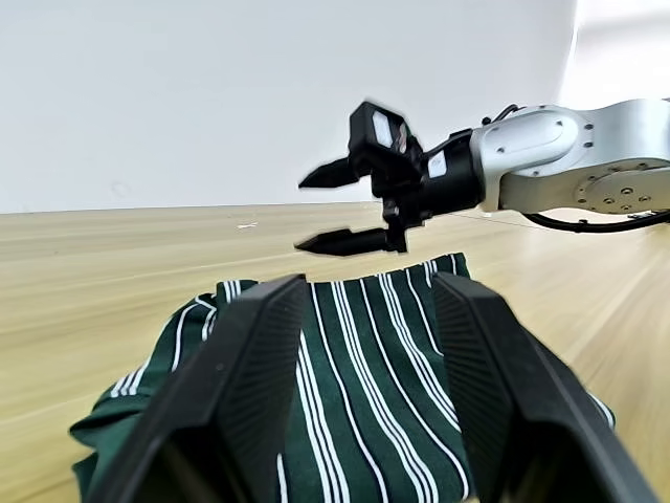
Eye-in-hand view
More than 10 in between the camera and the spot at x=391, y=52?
Yes
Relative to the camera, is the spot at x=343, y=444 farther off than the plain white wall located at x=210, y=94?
No
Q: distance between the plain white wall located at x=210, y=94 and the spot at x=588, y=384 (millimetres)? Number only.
699
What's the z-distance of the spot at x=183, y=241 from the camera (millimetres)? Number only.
469
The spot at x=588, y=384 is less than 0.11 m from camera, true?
No
